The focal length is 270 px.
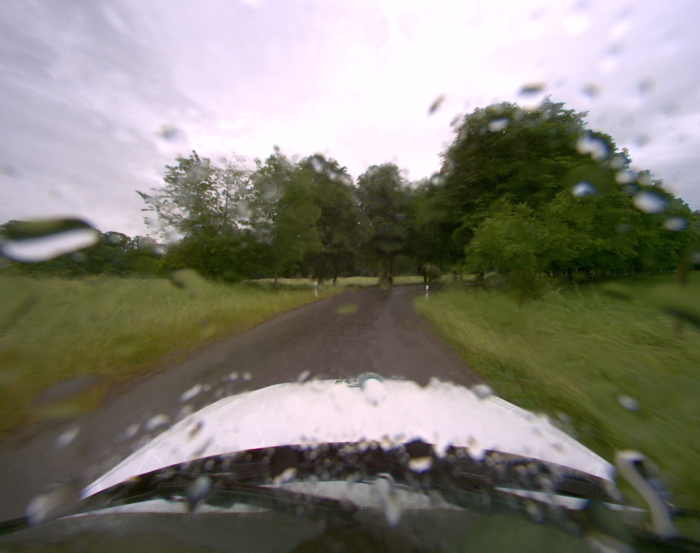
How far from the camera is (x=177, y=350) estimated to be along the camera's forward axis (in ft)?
18.4

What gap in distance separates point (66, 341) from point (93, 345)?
315 mm

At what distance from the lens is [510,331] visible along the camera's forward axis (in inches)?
256

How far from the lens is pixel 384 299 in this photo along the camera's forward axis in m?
17.2

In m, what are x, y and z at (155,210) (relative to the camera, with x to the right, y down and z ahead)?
(-11.31, -3.80, 16.13)

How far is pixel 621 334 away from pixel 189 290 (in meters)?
11.5

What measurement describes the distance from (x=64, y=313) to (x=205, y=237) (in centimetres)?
1026

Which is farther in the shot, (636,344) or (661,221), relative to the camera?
(661,221)

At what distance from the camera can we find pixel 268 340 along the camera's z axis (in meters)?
6.63

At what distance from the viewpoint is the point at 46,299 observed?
17.8 ft

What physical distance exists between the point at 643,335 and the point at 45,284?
38.7 ft

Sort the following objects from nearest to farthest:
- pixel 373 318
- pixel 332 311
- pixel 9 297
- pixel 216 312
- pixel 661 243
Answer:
pixel 9 297 < pixel 216 312 < pixel 373 318 < pixel 332 311 < pixel 661 243

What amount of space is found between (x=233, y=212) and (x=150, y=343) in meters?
13.9

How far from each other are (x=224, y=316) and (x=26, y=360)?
4490 mm

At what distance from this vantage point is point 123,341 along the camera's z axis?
4.79 metres

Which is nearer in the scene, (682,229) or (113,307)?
(113,307)

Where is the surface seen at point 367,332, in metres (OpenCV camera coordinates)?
(0.48, 1.49, 7.40)

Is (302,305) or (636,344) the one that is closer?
(636,344)

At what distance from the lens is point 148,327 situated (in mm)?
5556

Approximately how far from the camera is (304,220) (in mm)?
17425

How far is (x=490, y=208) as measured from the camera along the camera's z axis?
15.7 meters

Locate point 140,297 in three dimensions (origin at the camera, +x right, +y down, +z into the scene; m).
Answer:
(-5.95, 0.58, 7.88)

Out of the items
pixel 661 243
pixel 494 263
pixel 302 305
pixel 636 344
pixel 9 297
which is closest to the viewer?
pixel 636 344
